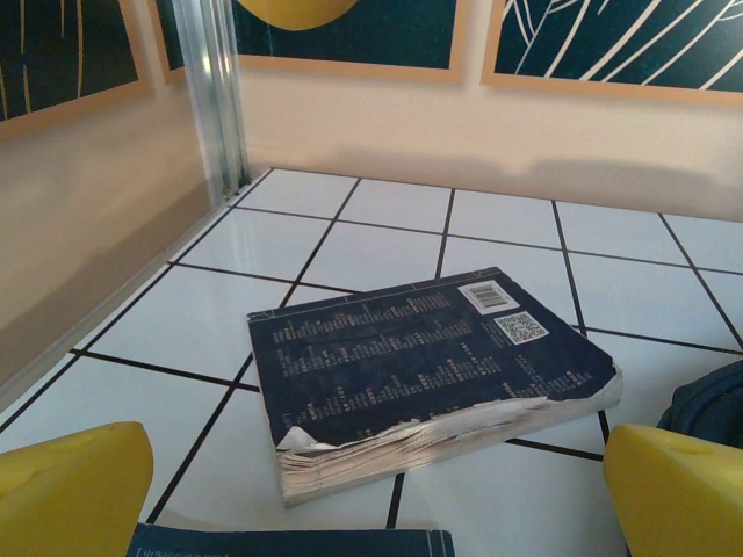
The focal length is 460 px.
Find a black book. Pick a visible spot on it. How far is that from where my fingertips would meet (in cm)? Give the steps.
Where the fingertips would meet: pixel (376, 448), depth ≈ 9.4 cm
Black book: pixel (430, 371), depth ≈ 25.1 cm
Forward = object depth - fingertip depth = 25.1 - 9.4 = 15.7 cm
Right of the fingertips ≈ 3.2 cm
Down from the fingertips ≈ 1.5 cm
Total distance = √(forward² + right² + down²) = √(15.7² + 3.2² + 1.5²) = 16.1 cm
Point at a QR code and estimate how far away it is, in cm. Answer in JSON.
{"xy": [521, 327], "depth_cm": 28.4}
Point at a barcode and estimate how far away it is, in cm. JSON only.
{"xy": [489, 295], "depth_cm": 31.2}
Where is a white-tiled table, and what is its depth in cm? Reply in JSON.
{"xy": [348, 255], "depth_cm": 36.6}
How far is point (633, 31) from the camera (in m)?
0.380
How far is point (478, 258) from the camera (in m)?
0.369
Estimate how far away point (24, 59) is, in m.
0.291
